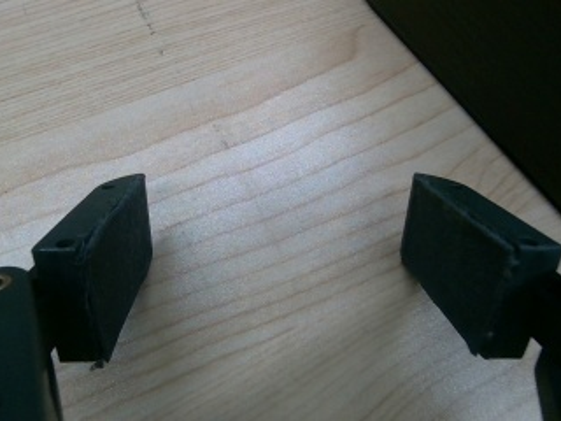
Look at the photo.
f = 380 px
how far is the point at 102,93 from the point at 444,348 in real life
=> 131 mm
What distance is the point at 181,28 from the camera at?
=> 142 mm
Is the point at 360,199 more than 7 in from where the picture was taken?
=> no
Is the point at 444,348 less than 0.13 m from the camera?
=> yes
